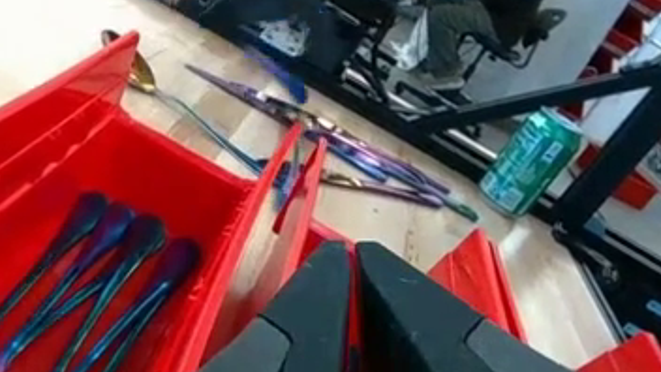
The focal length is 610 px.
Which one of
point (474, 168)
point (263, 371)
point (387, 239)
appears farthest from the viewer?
point (474, 168)

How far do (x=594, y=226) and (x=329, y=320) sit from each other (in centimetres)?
82.7

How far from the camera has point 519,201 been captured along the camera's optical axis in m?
0.734

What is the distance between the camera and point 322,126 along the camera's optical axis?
0.663 m

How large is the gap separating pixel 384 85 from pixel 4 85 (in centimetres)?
51.0

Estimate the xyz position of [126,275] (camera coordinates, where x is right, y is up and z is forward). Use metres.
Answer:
(-0.106, -0.046, 0.313)

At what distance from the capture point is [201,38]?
2.347ft

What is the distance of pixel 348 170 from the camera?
2.004 feet

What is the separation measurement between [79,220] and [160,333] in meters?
0.082

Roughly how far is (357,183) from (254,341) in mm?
526

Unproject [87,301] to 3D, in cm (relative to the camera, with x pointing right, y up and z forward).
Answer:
(-11.8, -5.6, 29.1)

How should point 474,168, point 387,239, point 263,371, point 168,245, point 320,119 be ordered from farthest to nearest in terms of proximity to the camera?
point 474,168, point 320,119, point 387,239, point 168,245, point 263,371

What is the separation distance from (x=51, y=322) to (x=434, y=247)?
0.373m

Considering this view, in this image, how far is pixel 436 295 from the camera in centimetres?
8.4

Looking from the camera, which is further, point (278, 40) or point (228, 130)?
point (278, 40)

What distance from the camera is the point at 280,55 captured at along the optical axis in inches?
29.92

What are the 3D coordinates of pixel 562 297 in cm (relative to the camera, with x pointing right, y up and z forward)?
(23.0, -11.1, 62.6)

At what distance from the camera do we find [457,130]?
84.6 cm

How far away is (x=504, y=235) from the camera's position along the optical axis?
27.13 inches

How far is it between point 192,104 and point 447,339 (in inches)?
20.02

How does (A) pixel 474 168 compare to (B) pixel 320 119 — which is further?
(A) pixel 474 168

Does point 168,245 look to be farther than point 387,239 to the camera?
No

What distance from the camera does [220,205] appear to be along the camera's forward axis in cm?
35.6
